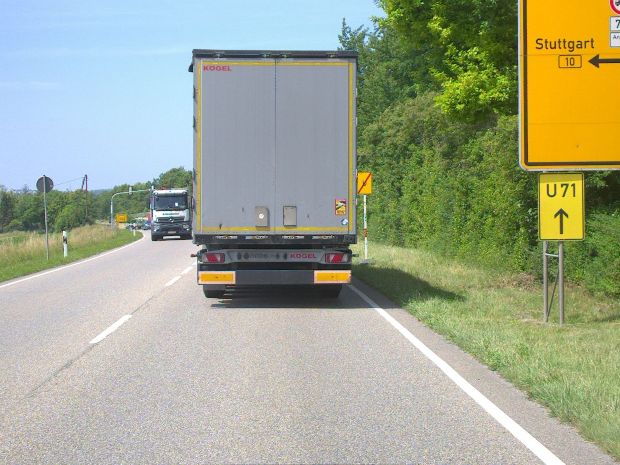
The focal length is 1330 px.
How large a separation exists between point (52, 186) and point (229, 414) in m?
37.5

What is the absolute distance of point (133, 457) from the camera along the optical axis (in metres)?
8.25

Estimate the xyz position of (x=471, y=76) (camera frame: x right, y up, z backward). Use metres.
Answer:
(4.43, 4.25, -36.43)

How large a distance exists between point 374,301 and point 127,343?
787 cm

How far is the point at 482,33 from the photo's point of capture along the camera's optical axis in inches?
1499

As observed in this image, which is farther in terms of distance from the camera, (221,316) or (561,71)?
(221,316)

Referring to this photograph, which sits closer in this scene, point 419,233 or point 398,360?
point 398,360

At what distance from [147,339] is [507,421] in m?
6.81

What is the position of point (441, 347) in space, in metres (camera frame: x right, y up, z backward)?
(1.51, -1.30, -15.18)

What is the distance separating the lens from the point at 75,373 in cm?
1253

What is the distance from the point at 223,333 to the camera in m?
16.5

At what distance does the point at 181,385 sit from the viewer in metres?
11.6

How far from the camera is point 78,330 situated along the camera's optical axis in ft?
57.0

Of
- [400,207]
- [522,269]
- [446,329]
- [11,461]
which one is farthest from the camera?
[400,207]

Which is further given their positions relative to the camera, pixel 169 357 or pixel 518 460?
pixel 169 357

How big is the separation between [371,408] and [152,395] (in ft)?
6.21

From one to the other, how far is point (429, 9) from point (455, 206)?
577 cm

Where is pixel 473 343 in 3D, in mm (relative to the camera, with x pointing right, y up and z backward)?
(1852, -1246, -15091)

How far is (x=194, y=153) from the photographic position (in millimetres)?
19787

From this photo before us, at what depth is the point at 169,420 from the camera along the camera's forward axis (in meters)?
9.70

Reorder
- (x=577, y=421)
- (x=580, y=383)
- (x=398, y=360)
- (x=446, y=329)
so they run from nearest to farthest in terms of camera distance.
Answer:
(x=577, y=421), (x=580, y=383), (x=398, y=360), (x=446, y=329)

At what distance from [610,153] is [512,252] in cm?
1275

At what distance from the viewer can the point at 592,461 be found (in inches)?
328
